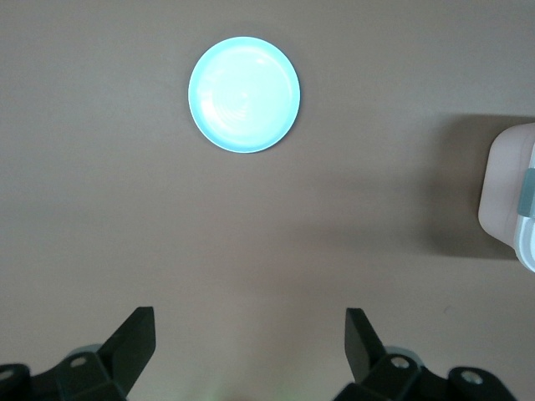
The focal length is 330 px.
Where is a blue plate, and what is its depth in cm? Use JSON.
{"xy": [245, 94], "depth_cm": 54.9}
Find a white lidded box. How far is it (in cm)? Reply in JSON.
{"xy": [506, 188], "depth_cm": 49.5}
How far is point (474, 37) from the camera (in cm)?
52.9
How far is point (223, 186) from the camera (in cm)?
58.5
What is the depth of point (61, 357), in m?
0.660
